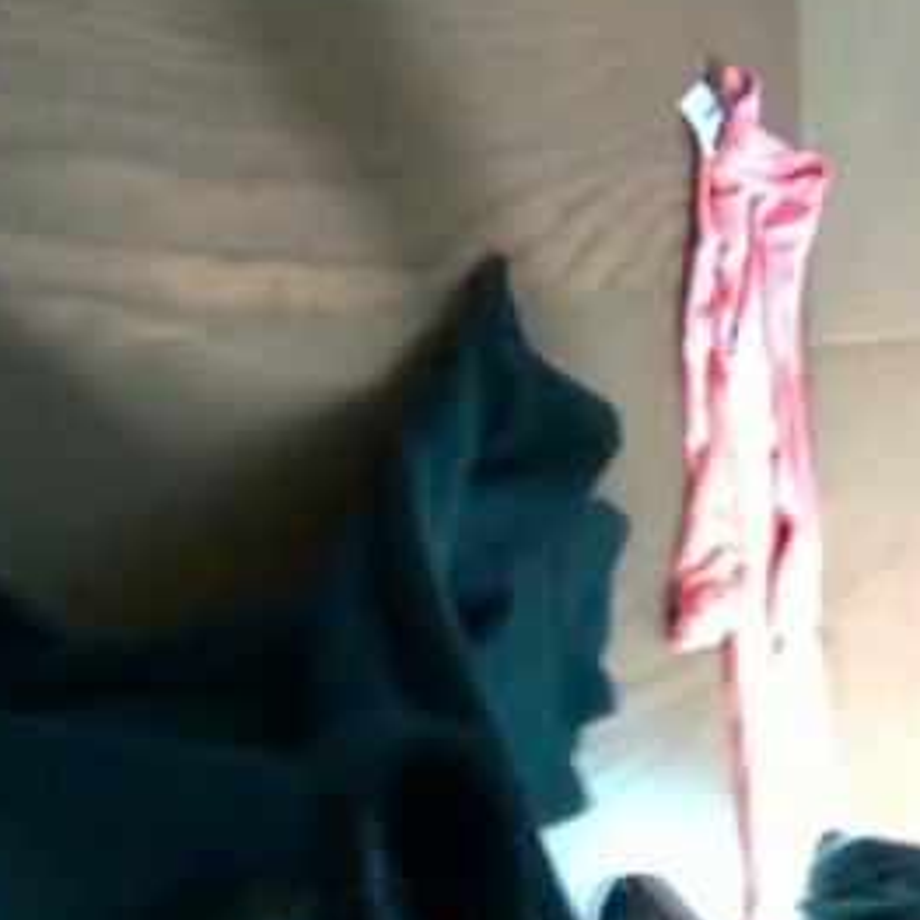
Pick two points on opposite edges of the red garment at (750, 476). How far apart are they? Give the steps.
True size ≈ 56.3 cm
Edges: (744, 74), (758, 907)
Size in pixels = √((758 − 744)² + (907 − 74)²) = 833 px
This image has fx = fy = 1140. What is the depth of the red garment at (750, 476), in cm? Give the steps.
Depth = focal length × true size / size in pixels = 1140 × 56.3 / 833 = 77.0 cm
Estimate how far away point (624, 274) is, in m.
0.60
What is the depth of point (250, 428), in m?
0.37
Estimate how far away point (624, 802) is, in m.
0.63
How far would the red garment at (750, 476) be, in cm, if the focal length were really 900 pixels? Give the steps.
Depth = focal length × true size / size in pixels = 900 × 56.3 / 833 = 60.8 cm
